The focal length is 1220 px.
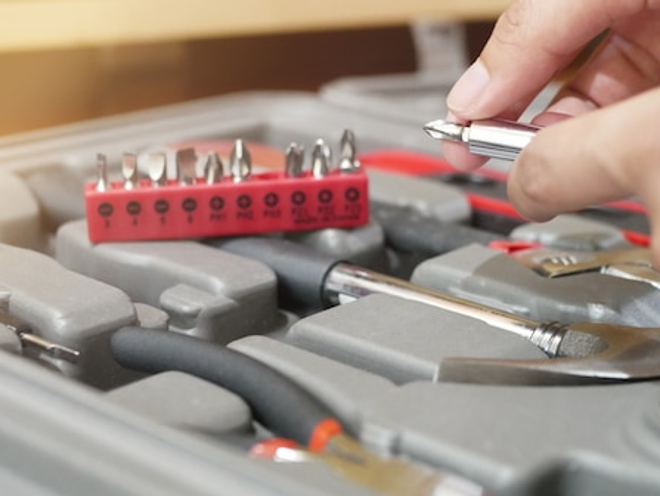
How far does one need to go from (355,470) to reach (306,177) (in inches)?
10.3

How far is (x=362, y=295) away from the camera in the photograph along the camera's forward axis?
540mm

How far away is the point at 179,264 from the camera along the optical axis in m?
0.56

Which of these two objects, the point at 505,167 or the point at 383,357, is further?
the point at 505,167

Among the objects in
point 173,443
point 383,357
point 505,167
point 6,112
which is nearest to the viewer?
point 173,443

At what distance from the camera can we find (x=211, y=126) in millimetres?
796

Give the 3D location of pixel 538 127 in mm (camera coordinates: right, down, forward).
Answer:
(88, -51, 514)

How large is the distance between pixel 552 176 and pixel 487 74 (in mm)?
146

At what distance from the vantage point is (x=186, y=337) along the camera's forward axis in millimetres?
469

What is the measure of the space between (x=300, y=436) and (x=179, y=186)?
22 cm

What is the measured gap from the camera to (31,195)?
0.66 metres

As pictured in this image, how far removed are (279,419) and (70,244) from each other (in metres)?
0.22

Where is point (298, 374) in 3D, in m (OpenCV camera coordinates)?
(-0.01, 0.05, 0.44)

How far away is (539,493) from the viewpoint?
0.37 meters

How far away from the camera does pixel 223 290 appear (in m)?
0.54

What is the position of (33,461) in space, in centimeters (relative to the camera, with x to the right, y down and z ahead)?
(-9, 7, 38)

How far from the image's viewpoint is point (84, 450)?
371 mm

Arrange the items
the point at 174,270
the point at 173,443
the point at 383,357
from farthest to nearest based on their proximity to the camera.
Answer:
the point at 174,270 > the point at 383,357 > the point at 173,443

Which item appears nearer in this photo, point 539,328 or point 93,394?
point 93,394

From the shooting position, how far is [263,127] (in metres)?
0.82

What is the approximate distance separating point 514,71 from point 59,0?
472 mm

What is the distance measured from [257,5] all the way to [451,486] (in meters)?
0.72

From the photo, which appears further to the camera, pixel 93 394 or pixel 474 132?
pixel 474 132
